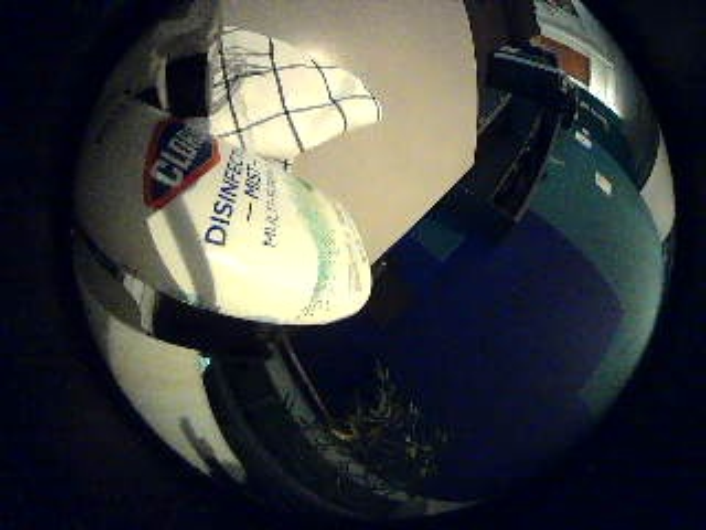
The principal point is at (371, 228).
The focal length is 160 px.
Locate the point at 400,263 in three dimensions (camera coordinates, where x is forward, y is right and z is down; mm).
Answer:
(1510, 248, 383)

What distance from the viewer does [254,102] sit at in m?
0.119

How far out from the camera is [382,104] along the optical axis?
0.254 metres

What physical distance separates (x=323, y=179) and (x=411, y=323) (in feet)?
4.612

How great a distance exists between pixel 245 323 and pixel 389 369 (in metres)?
1.363

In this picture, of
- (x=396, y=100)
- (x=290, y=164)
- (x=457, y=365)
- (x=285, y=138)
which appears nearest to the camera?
(x=285, y=138)

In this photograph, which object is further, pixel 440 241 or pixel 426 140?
pixel 440 241

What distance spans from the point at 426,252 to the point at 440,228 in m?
0.266

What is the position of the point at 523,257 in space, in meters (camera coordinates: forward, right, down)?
(0.983, 1.159, 0.269)

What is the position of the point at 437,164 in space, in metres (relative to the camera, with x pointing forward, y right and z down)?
(0.460, 0.190, -0.172)

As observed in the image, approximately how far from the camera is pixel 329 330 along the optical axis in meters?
1.467

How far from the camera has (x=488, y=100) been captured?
1.236 metres

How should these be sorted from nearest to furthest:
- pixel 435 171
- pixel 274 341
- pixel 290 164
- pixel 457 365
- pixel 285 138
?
pixel 285 138
pixel 290 164
pixel 435 171
pixel 457 365
pixel 274 341

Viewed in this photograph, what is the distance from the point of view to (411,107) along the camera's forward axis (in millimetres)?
290

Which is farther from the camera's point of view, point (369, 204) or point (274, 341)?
point (274, 341)

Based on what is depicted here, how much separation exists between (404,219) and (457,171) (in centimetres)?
28.5

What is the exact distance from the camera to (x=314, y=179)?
0.861ft

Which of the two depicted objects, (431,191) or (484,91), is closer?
(431,191)

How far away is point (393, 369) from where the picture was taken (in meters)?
1.130

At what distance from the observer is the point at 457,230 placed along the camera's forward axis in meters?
1.371

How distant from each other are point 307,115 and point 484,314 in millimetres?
1477

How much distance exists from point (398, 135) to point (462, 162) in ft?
1.191

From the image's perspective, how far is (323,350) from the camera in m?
1.371
